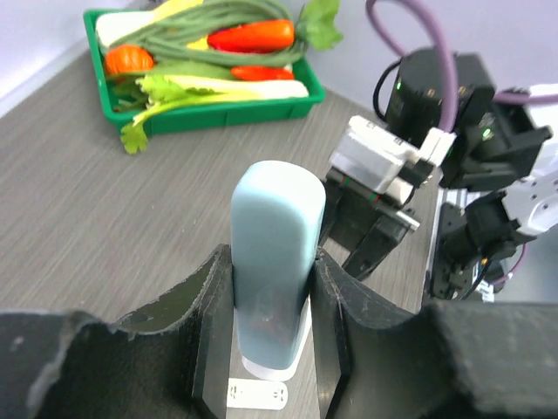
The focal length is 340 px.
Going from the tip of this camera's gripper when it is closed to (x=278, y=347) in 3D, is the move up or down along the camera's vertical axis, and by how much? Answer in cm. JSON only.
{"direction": "down", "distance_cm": 4.2}

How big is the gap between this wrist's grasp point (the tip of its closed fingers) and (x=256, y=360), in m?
0.05

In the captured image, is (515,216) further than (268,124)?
No

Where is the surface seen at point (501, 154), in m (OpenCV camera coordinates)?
(0.190, -0.048, 0.290)

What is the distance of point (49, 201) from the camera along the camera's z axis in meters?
0.46

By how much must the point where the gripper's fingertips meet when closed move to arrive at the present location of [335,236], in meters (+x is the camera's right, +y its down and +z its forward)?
(0.056, 0.006, 0.177)

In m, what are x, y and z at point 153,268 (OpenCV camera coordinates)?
(-0.170, 0.076, 0.458)

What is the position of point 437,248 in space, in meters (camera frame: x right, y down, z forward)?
(0.272, 0.064, 0.590)

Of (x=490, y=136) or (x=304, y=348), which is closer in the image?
(x=490, y=136)

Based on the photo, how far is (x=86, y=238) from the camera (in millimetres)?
453

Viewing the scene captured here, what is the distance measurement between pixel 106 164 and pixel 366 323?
0.53 meters

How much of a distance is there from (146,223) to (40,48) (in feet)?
1.20

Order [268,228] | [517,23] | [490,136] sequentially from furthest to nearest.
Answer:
1. [517,23]
2. [490,136]
3. [268,228]

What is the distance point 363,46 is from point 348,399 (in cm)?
72.4

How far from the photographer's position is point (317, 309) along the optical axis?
11.0cm

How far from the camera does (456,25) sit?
59.7 cm

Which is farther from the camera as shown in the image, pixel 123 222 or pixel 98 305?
pixel 123 222

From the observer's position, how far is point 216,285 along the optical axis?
0.320 ft

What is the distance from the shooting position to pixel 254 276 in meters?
0.12

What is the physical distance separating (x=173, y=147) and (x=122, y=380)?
0.55 metres

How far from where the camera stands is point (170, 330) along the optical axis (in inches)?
2.18

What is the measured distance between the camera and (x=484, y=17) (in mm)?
570

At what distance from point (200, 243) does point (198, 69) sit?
283mm

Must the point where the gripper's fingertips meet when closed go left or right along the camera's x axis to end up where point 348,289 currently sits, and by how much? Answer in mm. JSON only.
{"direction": "right", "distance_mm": 22}

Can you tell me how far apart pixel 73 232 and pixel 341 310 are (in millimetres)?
472

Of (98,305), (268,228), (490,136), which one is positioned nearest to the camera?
(268,228)

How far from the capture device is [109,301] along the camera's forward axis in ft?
1.39
